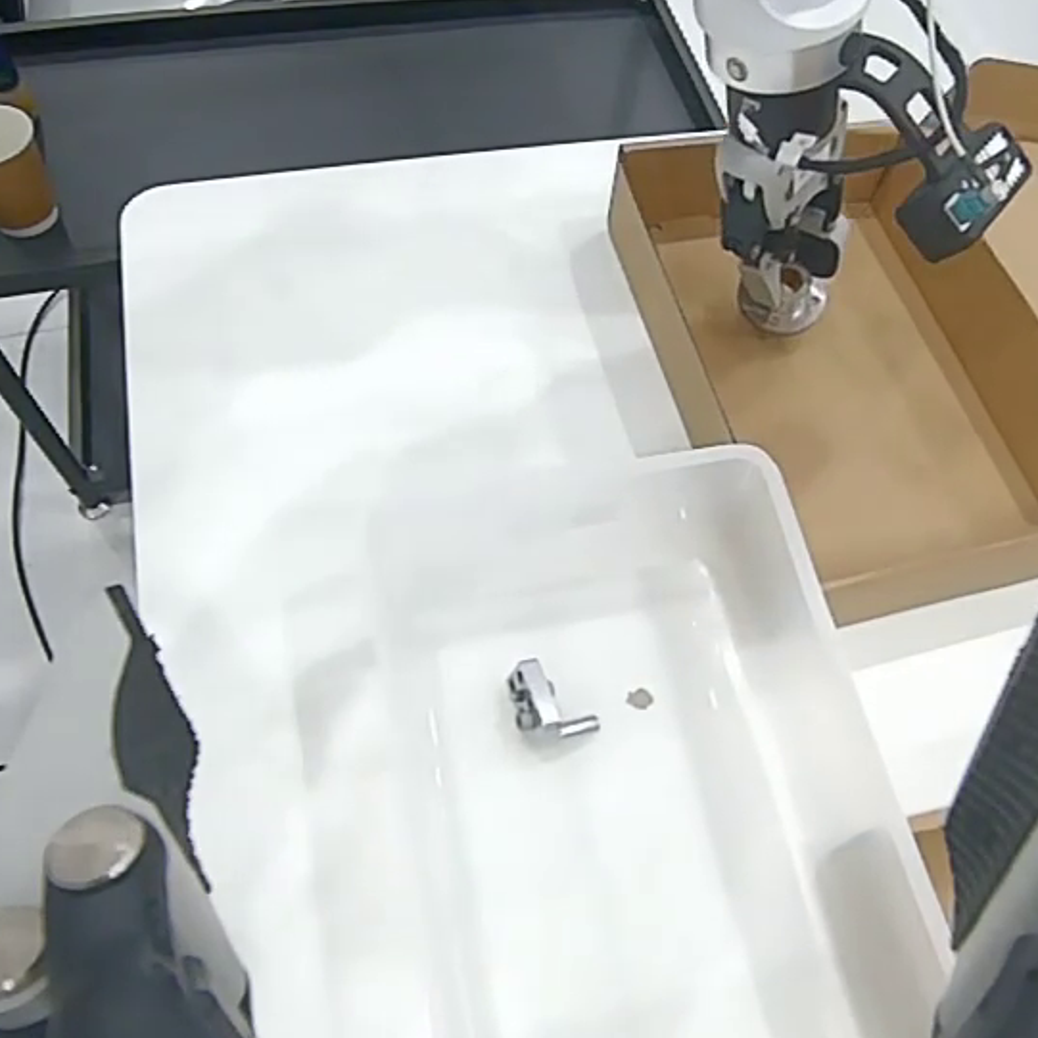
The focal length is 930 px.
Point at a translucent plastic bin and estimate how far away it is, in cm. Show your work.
Position in the image: (684, 914)
Endpoints: (413, 838), (878, 762)
Span in pixels = sqrt((878 - 413)^2 + (838 - 762)^2) = 471 px
Actual span ≈ 21.1 cm
Depth = focal length * actual span / span in pixels = 930 * 21.1 / 471 = 41.7 cm
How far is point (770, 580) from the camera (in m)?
0.45
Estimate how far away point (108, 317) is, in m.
1.09
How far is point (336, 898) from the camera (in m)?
0.40
